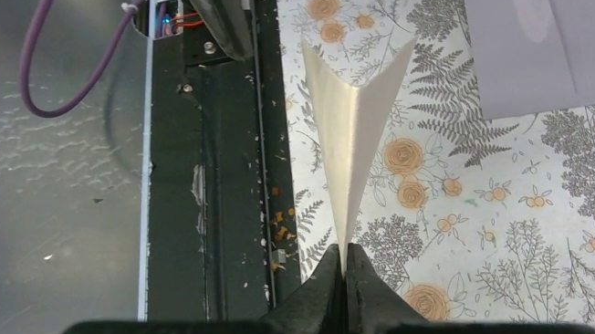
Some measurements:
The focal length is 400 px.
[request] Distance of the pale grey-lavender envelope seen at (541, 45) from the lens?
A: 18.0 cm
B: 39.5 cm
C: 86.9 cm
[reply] B
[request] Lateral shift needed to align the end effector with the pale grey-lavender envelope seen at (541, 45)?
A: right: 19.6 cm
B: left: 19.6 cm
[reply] A
